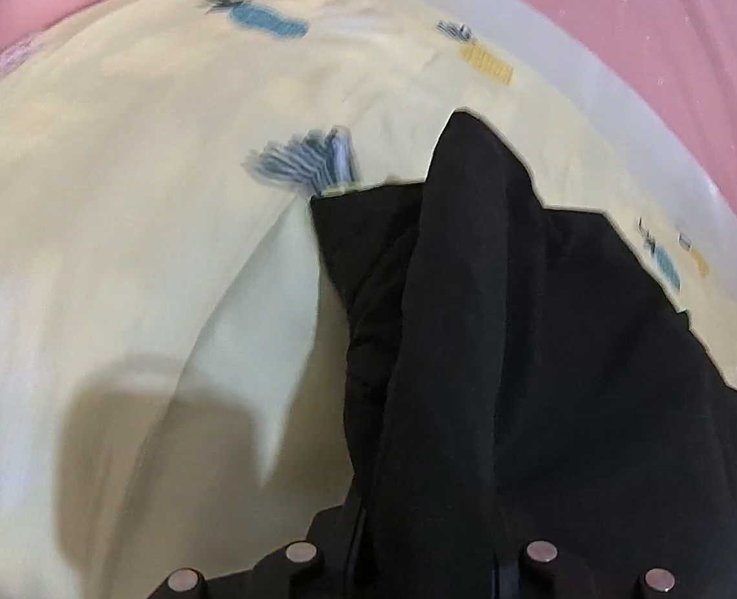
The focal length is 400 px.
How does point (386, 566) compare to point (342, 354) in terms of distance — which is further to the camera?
point (342, 354)

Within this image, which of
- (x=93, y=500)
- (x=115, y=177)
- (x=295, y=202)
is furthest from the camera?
(x=295, y=202)

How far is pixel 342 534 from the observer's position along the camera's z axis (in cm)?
7.6

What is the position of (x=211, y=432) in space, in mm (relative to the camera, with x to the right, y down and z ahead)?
(-66, 51, 148)

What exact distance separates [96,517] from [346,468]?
0.371 feet

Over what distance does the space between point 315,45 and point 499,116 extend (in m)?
0.28

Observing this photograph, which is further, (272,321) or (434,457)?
(272,321)

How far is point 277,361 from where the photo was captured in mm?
181

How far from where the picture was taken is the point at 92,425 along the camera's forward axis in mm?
125

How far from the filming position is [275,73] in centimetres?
32.3

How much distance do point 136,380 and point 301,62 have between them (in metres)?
0.35

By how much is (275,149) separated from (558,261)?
0.656ft

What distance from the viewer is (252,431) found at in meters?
0.16

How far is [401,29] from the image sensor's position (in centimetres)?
52.3

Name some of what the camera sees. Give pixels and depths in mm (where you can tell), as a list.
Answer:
- black garment (554, 348)
- pineapple-print sheet (101, 186): 180 mm

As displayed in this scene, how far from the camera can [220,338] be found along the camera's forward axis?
172 mm

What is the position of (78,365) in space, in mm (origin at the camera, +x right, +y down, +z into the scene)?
(-123, 20, 133)

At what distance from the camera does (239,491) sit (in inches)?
5.52
